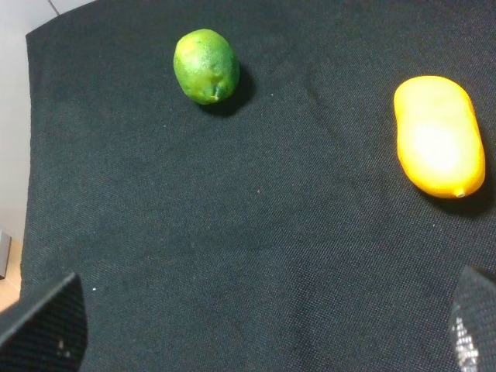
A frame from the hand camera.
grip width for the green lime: 5 centimetres
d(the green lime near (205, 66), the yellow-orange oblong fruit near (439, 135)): 17 centimetres
